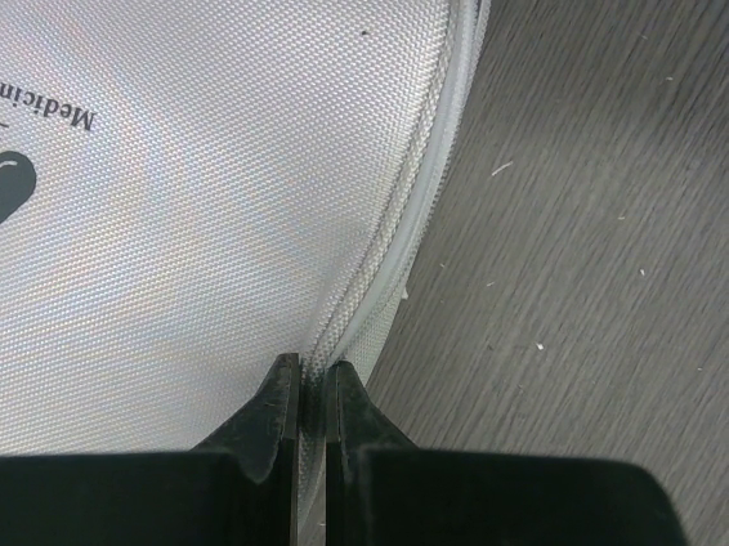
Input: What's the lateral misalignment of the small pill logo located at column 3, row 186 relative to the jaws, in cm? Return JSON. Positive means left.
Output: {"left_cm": 10.0}
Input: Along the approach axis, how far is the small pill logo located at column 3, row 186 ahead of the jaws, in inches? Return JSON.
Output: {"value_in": 2.1}
